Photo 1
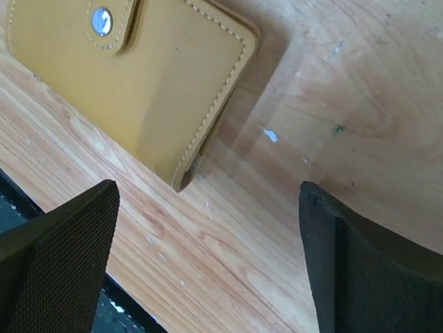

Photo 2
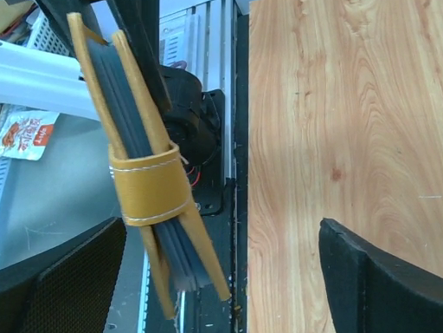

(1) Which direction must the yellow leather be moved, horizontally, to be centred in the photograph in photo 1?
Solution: right
